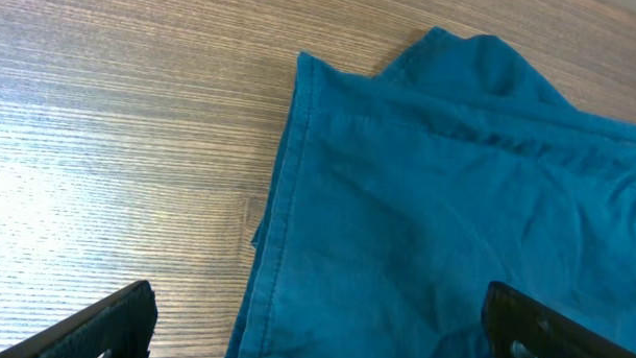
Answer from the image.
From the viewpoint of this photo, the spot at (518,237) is 27 centimeters away.
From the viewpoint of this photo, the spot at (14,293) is 17 centimeters away.
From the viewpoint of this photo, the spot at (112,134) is 20 centimeters away.
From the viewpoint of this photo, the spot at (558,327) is 7 centimeters away.
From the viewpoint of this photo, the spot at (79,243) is 18 centimeters away.
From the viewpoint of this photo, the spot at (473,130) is 27 centimeters away.
